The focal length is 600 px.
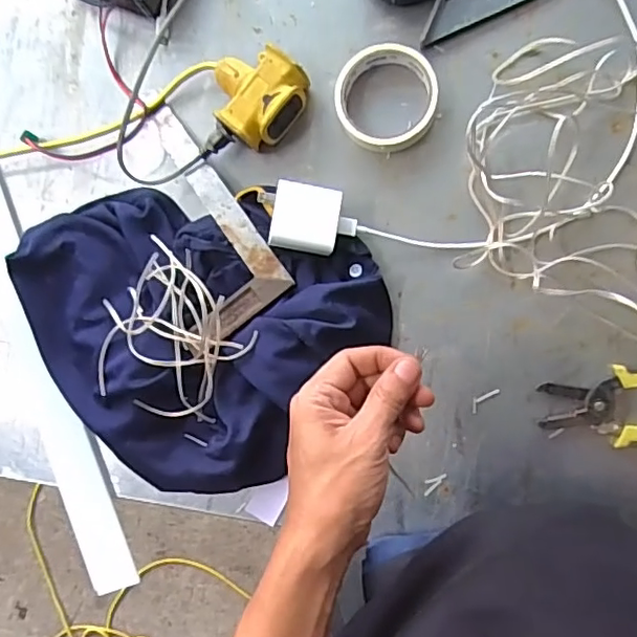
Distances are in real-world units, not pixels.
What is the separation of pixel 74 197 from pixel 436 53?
390 millimetres

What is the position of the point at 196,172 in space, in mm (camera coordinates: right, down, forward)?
(-117, -140, 580)

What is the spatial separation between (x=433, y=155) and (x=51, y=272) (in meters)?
0.384

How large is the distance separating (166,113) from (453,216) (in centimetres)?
30.2

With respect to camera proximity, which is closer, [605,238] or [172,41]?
[605,238]

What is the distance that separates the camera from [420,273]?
0.554 metres

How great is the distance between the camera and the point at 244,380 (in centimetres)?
54.2

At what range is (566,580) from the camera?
333 millimetres

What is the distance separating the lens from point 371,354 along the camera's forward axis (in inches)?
15.41

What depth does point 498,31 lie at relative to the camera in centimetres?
55.8

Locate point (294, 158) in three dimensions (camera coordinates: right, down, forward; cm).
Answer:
(-2.3, -15.4, 58.2)

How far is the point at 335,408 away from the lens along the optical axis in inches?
14.80

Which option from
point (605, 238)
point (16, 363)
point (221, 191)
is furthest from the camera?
point (16, 363)

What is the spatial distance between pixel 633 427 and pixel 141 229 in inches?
18.64

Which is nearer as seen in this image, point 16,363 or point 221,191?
point 221,191

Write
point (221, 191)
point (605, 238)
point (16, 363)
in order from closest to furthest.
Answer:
point (605, 238)
point (221, 191)
point (16, 363)

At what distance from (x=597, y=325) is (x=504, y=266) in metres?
0.093

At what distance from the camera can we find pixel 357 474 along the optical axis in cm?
34.9

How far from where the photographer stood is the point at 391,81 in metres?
0.554

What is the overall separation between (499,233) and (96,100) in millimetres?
425

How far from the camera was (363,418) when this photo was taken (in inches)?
14.27

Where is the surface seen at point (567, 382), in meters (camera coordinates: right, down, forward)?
(0.216, 0.056, 0.523)
